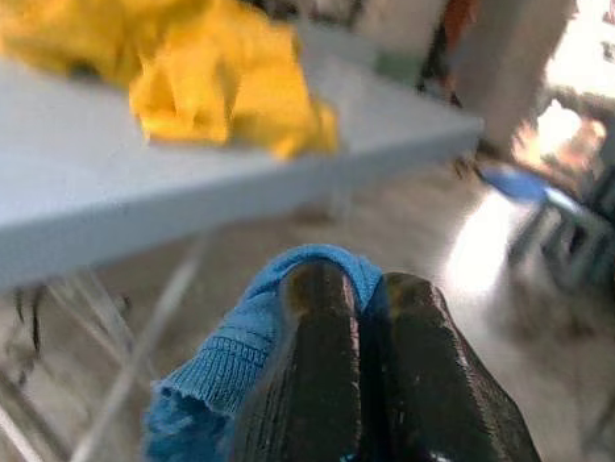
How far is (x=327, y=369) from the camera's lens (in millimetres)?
64

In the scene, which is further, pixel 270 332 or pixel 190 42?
pixel 190 42

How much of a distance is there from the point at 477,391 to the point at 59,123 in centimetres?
35.9

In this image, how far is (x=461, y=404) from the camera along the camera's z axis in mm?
60

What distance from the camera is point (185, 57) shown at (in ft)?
1.294

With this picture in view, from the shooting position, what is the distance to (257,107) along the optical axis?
1.305 feet

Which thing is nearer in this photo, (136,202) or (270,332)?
(270,332)

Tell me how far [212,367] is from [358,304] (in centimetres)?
3.3

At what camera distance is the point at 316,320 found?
7.4 cm

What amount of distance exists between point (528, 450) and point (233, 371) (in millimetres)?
57

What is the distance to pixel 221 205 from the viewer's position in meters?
0.368

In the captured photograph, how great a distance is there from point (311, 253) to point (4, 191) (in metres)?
0.233

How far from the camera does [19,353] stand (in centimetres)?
106.0

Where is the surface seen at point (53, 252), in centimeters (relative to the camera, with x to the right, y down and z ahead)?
(-13.3, 1.1, 28.3)

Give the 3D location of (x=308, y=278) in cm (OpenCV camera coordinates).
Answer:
(0.0, 0.8, 8.8)

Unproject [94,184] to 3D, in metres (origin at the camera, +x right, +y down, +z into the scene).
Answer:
(-0.119, -0.025, 0.302)

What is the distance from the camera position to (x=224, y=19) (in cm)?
45.8

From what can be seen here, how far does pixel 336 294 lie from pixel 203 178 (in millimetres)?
279

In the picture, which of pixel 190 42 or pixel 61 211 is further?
pixel 190 42

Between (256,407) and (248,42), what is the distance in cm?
40.4

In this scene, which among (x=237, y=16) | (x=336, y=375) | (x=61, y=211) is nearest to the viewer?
(x=336, y=375)

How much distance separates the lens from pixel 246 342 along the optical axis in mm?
101

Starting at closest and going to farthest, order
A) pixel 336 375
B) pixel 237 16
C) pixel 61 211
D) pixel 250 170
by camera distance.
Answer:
pixel 336 375, pixel 61 211, pixel 250 170, pixel 237 16
